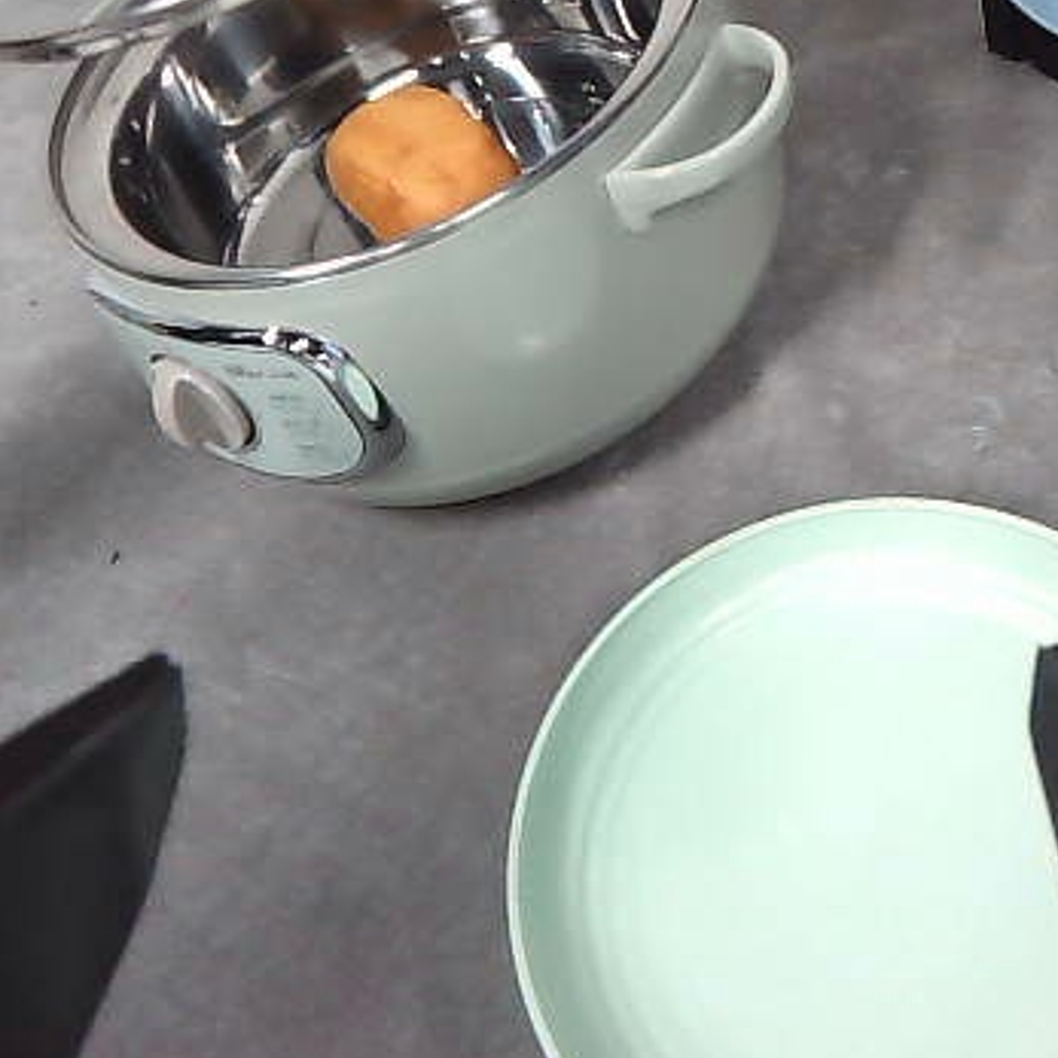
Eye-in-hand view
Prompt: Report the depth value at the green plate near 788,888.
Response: Approx. 14.6 in

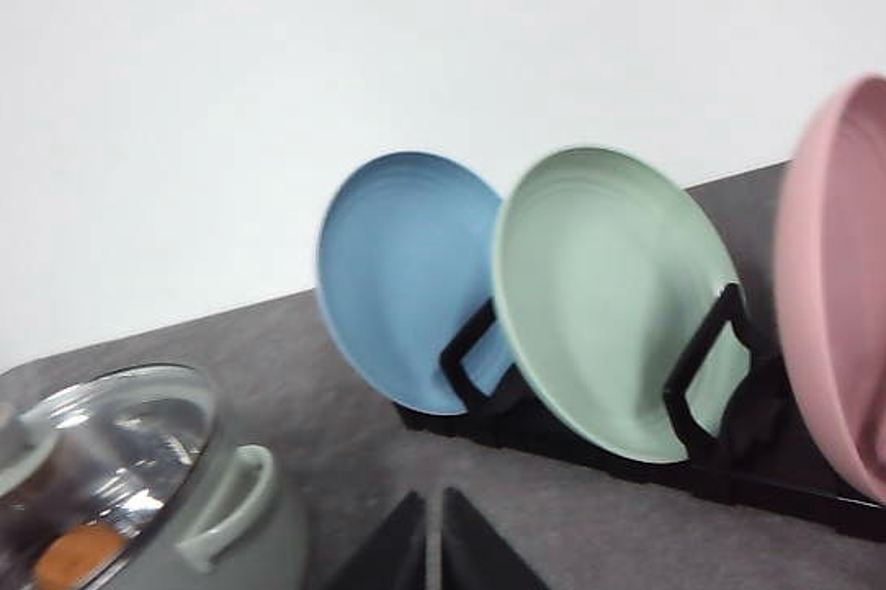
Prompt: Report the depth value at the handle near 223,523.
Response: Approx. 14.9 in

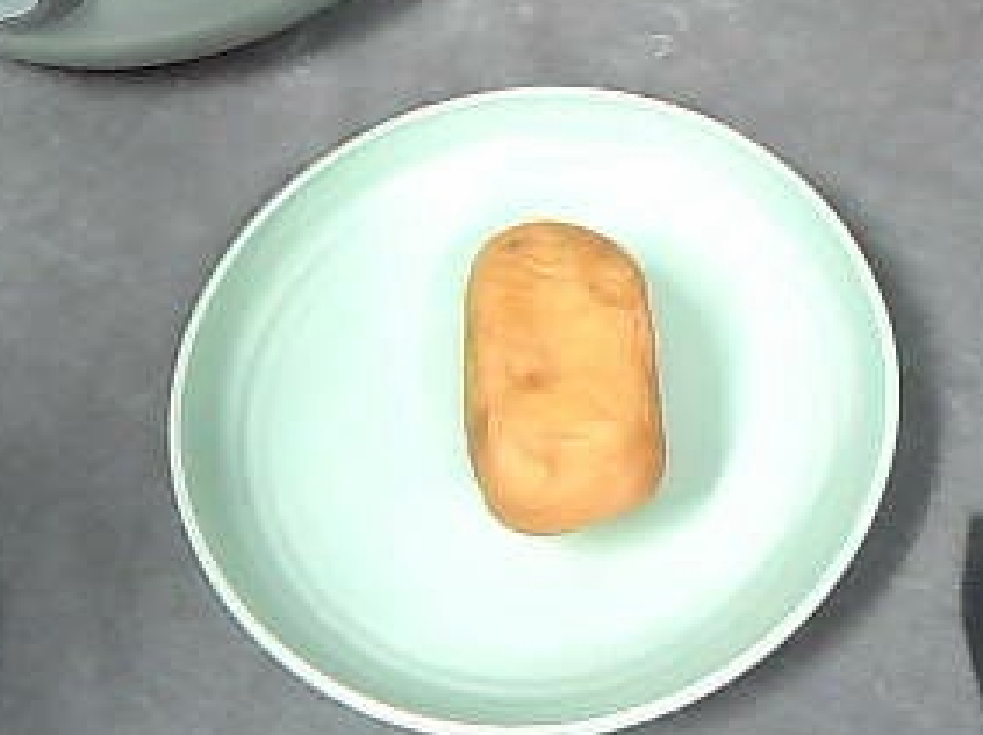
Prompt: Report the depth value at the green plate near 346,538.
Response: Approx. 16.9 in

